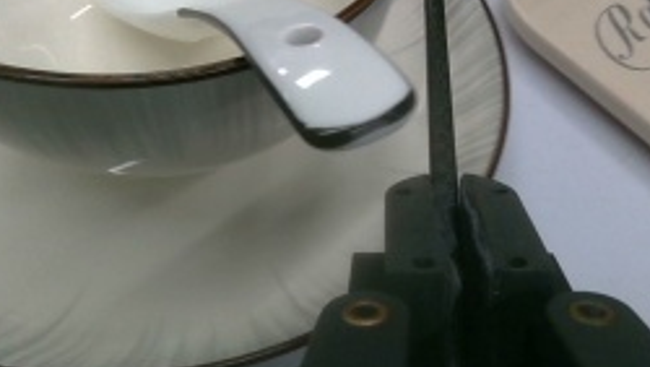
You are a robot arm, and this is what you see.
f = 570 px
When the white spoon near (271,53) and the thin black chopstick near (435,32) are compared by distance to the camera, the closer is the white spoon.
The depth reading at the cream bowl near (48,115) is 9.9 cm.
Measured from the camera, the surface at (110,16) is 15.9 cm away.
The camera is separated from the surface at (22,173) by 15.7 cm.
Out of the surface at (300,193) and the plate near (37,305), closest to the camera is the plate near (37,305).
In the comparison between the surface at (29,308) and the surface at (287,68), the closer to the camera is the surface at (287,68).
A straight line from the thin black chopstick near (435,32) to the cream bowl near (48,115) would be 8.6 cm long.
